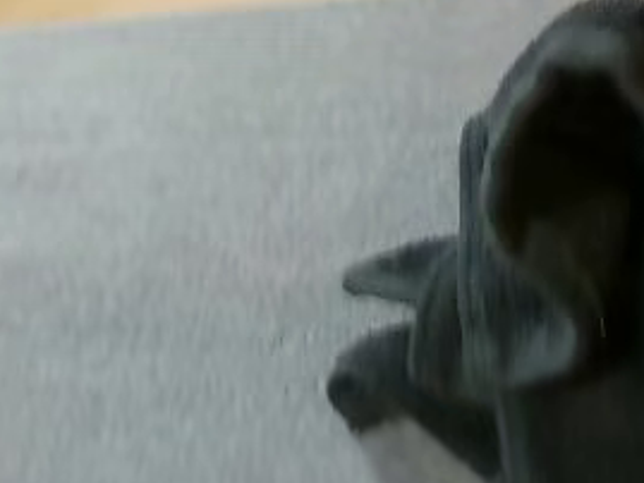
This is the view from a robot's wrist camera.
(1) Distance of the surface at (x=520, y=221) from camera < 0.6m?
[A] Yes
[B] No
Solution: [A] Yes
(2) Estimate the distance from the camera to the surface at (x=468, y=68).
[A] 0.26m
[B] 0.39m
[C] 0.89m
[D] 0.59m
Solution: [D] 0.59m
(3) Which has more distance from the camera: the surface at (x=570, y=347) or the surface at (x=187, y=178)?
[A] the surface at (x=570, y=347)
[B] the surface at (x=187, y=178)
Solution: [B] the surface at (x=187, y=178)
(4) Can you tell how far the surface at (x=597, y=462) is from the camera?
[A] 0.79m
[B] 0.23m
[C] 0.43m
Solution: [C] 0.43m
